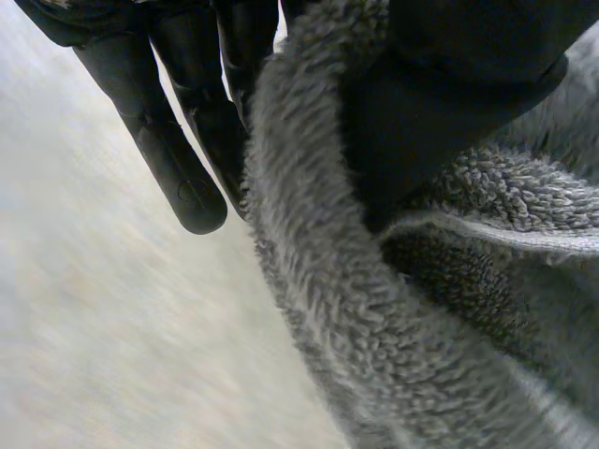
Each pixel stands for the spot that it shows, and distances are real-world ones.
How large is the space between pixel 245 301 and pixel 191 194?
0.831 feet

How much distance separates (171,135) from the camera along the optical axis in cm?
39.3

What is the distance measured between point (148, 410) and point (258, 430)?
6.60 inches

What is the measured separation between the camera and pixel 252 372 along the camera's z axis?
0.583 m

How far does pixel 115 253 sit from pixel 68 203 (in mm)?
107

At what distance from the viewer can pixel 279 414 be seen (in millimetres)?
579

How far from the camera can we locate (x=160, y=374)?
1.784 ft

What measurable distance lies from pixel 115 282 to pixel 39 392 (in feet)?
0.557

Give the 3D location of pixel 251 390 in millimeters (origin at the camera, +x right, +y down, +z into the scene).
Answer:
(-77, 257, 576)

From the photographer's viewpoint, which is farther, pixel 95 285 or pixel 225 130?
pixel 95 285

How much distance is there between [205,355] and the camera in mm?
569

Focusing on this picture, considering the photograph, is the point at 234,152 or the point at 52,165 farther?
the point at 52,165

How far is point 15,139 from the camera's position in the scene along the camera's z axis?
0.570 m

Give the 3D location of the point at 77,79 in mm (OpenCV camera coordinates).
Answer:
(-382, -253, 623)

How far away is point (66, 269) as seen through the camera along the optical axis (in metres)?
0.543

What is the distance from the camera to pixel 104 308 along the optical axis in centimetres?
54.5

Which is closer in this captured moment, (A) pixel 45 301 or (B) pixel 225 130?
(B) pixel 225 130

